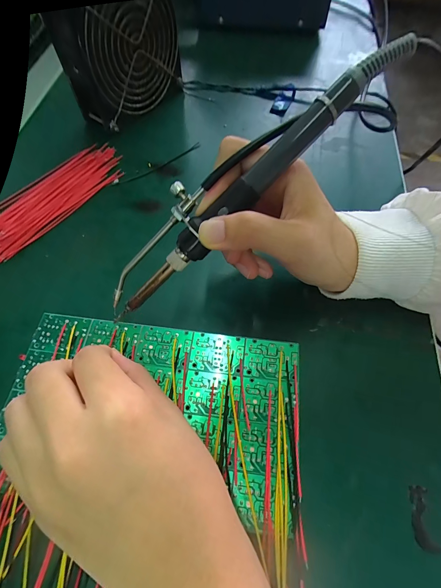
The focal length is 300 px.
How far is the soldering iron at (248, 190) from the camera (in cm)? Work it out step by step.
Edge pixels: (126, 311), (411, 32)
Actual size parallel to the image plane ≈ 21.7 cm
Size in the image = √((411 − 126)² + (311 − 32)²) = 399 px
Depth = focal length × actual size / size in the image = 300 × 21.7 / 399 = 16.3 cm
